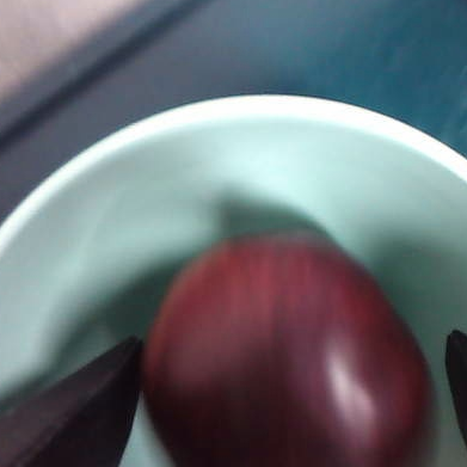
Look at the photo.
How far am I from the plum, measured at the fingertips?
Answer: 28 mm
